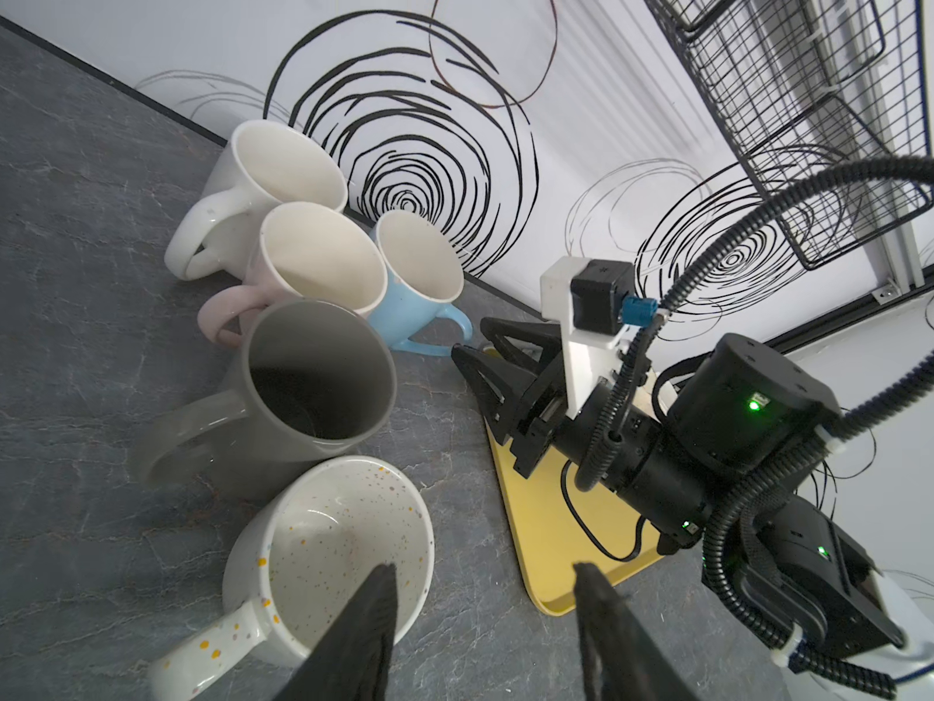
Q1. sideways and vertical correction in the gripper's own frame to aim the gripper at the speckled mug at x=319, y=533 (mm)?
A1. The sideways and vertical offset from the gripper's axis to the speckled mug at x=319, y=533 is 113 mm left and 135 mm down.

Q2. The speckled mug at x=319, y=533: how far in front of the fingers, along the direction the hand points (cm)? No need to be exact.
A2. Still 13 cm.

